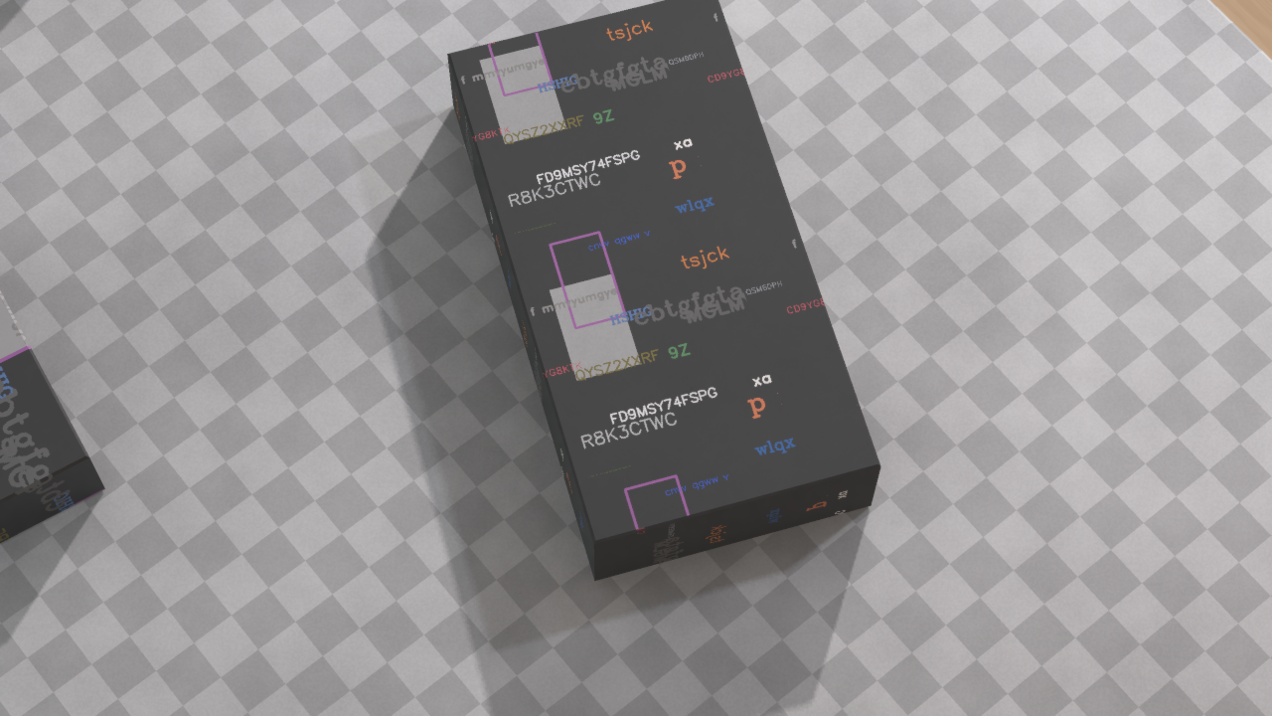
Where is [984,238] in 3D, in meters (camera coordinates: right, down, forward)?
(0.114, -0.039, 0.864)

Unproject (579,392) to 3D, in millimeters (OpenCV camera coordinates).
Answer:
(-17, 10, 803)

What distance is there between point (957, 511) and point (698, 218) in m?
0.12

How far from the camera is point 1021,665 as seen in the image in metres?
0.81

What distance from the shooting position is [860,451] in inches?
31.35

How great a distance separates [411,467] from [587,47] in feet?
0.48

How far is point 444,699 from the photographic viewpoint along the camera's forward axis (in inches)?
31.55

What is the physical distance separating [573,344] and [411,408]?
0.207 ft

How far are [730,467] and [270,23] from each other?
23.3 cm

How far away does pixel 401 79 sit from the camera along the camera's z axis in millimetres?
886

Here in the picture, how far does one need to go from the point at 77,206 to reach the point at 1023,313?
0.31 meters

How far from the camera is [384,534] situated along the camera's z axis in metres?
0.82

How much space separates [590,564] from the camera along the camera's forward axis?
0.81m

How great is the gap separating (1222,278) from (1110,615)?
0.402ft

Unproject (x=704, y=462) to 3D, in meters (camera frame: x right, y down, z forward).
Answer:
(0.020, 0.031, 0.794)

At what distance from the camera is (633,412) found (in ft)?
2.63

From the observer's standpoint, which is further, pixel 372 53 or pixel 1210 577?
pixel 372 53

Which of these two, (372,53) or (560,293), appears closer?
(560,293)

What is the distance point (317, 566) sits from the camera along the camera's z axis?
818 millimetres

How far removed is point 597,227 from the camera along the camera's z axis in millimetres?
825
